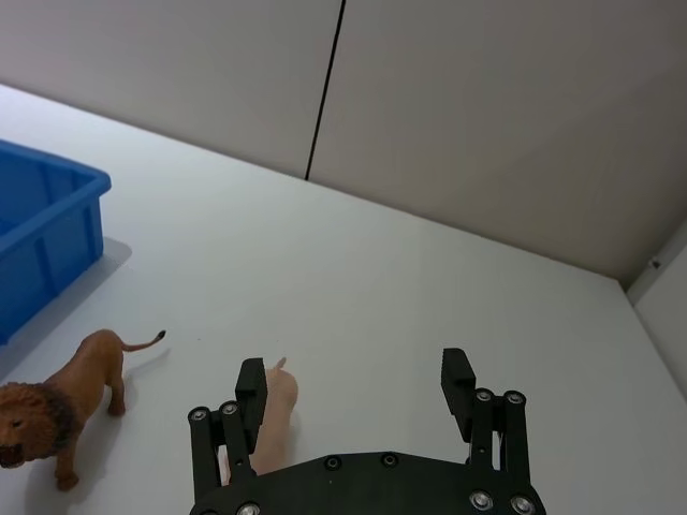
**Quick one: depth of the lion at pixel x=63, y=401 in cm?**
Around 19.4 centimetres.

**For the surface at x=68, y=411 and the box at pixel x=43, y=231, whose distance to the camera is larger?**
The box at pixel x=43, y=231.

**Depth estimate for the surface at x=70, y=265, please. In cm, please.**
Around 31.6 centimetres.

**Does the surface at x=480, y=173 sit beyond the 100 centimetres mark from the camera?**
Nope.

